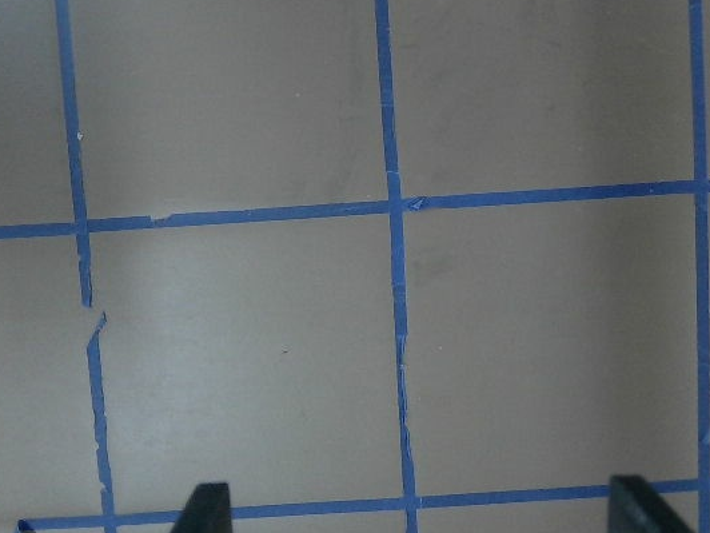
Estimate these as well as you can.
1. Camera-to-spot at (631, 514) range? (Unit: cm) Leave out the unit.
13.1
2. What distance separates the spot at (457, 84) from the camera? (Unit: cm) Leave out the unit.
46.9
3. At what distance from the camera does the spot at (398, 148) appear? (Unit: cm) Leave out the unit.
47.5
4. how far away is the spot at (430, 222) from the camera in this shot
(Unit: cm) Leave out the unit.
47.9
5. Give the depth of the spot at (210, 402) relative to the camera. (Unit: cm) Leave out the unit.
49.7
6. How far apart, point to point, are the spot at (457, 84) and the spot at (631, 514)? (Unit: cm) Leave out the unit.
38.9
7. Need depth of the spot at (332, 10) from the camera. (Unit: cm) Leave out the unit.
46.7
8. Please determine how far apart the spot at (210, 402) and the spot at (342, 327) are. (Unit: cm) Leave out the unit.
12.2
